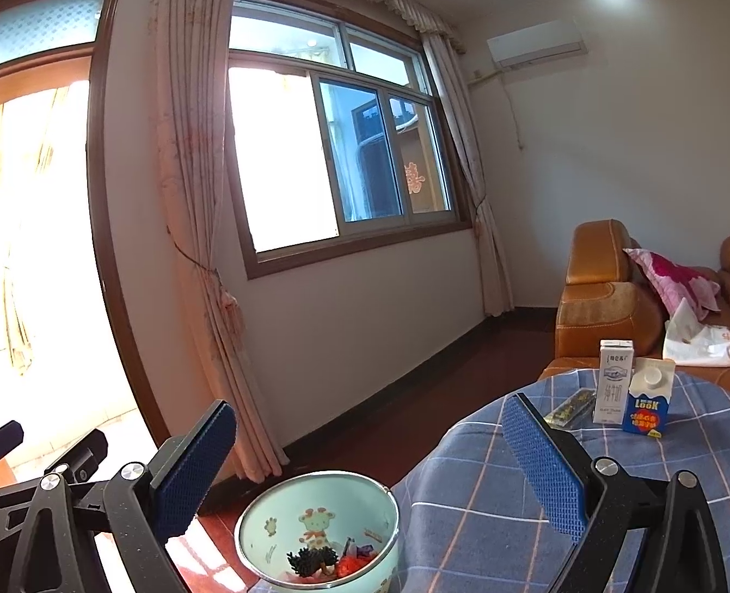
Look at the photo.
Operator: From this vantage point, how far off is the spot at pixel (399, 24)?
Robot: 199.5 centimetres
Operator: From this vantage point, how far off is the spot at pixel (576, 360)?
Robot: 105.8 centimetres
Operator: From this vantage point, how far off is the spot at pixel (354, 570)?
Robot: 34.8 centimetres
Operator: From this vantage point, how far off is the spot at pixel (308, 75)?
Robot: 153.4 centimetres
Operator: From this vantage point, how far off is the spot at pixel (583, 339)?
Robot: 107.0 centimetres
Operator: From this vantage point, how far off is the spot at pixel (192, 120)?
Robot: 95.7 centimetres
